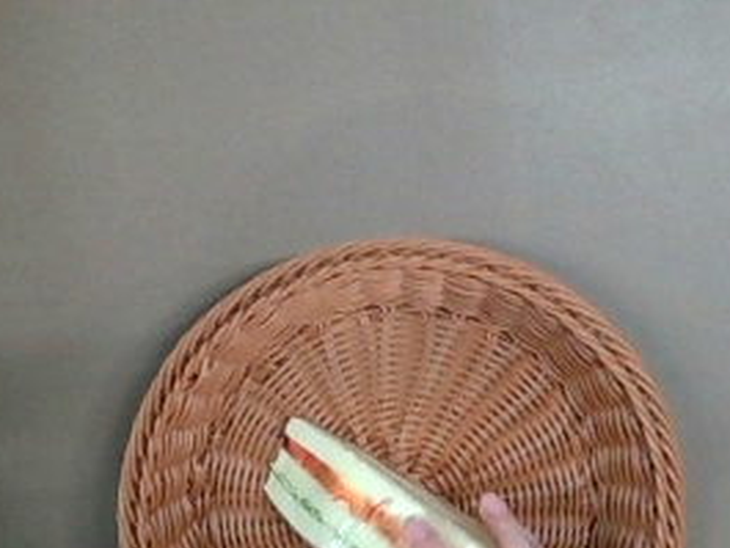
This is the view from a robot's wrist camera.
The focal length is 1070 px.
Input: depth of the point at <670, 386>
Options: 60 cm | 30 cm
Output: 60 cm
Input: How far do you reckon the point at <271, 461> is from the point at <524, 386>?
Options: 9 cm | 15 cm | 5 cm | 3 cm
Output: 15 cm
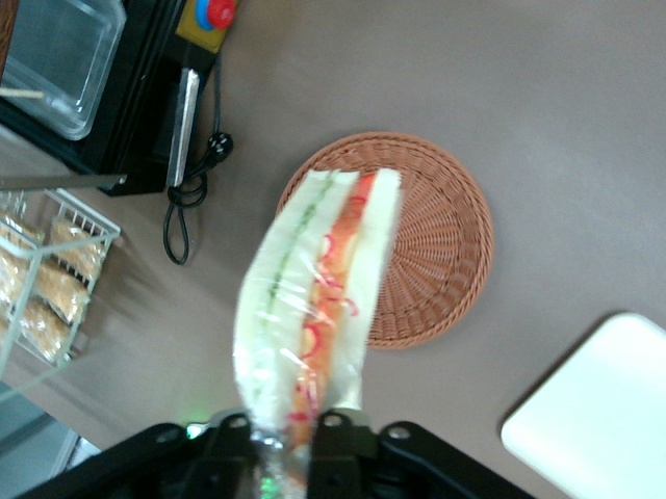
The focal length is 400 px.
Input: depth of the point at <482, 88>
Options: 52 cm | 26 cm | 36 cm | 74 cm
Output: 52 cm
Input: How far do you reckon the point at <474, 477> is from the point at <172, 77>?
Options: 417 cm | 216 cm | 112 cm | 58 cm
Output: 58 cm
